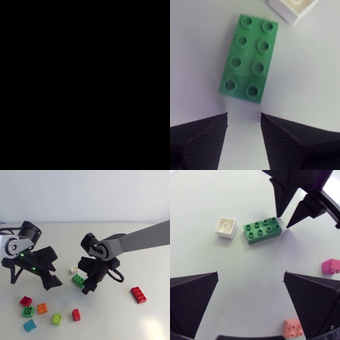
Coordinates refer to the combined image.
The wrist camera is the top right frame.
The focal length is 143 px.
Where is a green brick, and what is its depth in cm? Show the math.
Location: (250, 58)
Edges: (228, 53), (270, 63)
Span in the image = √((270 − 228)² + (63 − 53)²) = 43 px
Real span ≈ 3.0 cm
Depth = focal length × real span / span in the image = 143 × 3.0 / 43 = 10.0 cm
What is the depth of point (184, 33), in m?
0.12
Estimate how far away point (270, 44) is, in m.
0.10
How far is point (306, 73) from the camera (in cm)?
11.9
